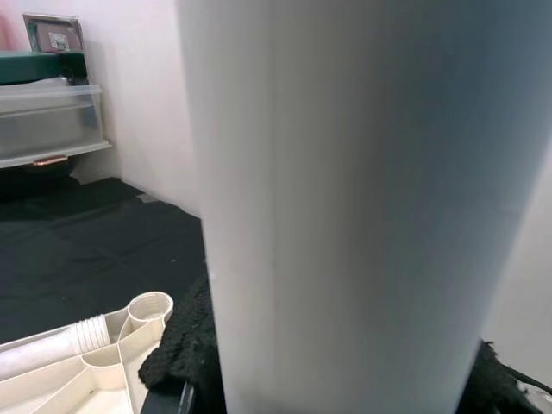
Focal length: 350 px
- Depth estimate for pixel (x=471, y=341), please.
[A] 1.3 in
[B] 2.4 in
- [B]
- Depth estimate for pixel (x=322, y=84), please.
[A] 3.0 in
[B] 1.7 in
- [B]
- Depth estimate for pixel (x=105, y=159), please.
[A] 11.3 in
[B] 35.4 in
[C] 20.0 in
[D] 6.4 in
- [B]
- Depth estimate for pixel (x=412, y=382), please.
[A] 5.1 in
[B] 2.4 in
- [B]
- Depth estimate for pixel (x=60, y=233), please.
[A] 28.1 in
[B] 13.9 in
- [A]
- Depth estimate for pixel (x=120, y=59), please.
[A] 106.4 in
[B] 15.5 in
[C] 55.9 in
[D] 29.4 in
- [D]
